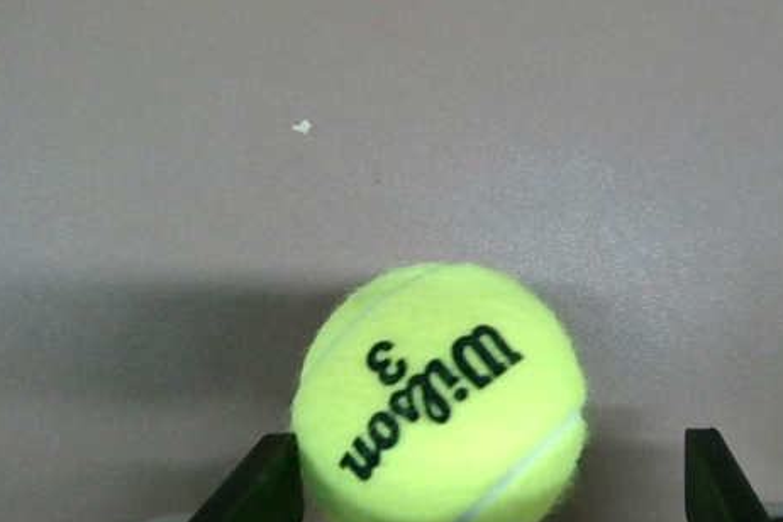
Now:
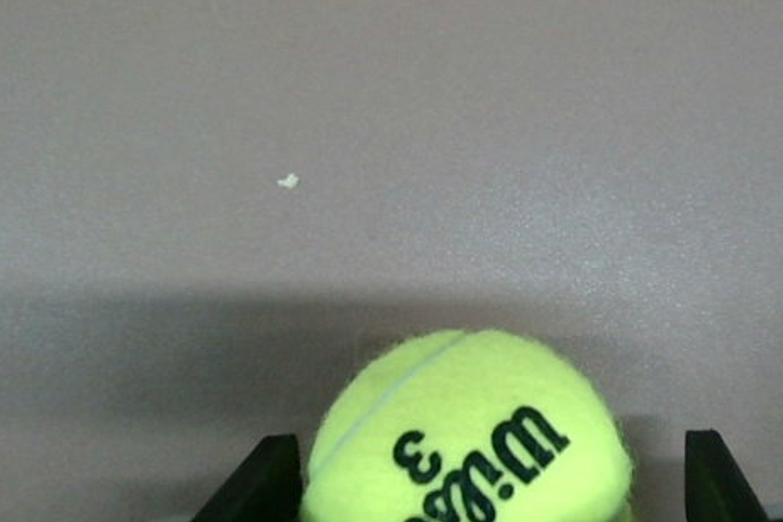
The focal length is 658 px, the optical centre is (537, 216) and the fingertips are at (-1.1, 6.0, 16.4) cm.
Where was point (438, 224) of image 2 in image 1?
[437, 174]
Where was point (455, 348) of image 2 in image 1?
[428, 276]
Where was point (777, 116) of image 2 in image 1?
[749, 88]
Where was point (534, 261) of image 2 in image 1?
[524, 210]
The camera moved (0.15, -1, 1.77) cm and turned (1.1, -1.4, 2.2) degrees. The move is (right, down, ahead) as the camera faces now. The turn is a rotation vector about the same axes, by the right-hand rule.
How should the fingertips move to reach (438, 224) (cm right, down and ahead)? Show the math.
Same point in image 1: (437, 174)
Lens distortion: small
With the camera's turn undone = (437, 174) rotated by (-1.1, 1.4, -2.2) degrees = (452, 190)
Parallax in y = 190 - 224 = -34 px
Pixels from centre = 190 - 216 = -26 px
Depth = (focal length × move down - pixels from centre × move ahead) / parallax = (658 × (-1) - (-26) × 1.77) / (-34) = (-658 - (-46.02)) / (-34) = -611.98 / (-34) = 18.0 cm
Right of the camera = (x - centre x) × depth / focal length = (438 - 537) × 18.0 / 658 = -2.7 cm
Down from the camera = (y - centre y) × depth / focal length = (224 - 216) × 18.0 / 658 = 0.2 cm
Offset = (right, down, depth) - fingertips = (-2.7, 0.2, 18.0) - (-1.1, 6.0, 16.4) = (-1.6, -5.8, 1.6) cm
Between the fingers? no
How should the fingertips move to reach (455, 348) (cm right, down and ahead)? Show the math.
Same point in image 1: (428, 276)
Lens distortion: small
With the camera's turn undone = (428, 276) rotated by (-1.1, 1.4, -2.2) degrees = (447, 292)
Parallax in y = 292 - 348 = -56 px
Pixels from centre = 292 - 216 = 76 px
Depth = (focal length × move down - pixels from centre × move ahead) / parallax = (658 × (-1) - 76 × 1.77) / (-56) = (-658 - 134.52) / (-56) = -792.52 / (-56) = 14.2 cm
Right of the camera = (x - centre x) × depth / focal length = (455 - 537) × 14.2 / 658 = -1.8 cm
Down from the camera = (y - centre y) × depth / focal length = (348 - 216) × 14.2 / 658 = 2.8 cm
Offset = (right, down, depth) - fingertips = (-1.8, 2.8, 14.2) - (-1.1, 6.0, 16.4) = (-0.7, -3.2, -2.2) cm
Between the fingers? no
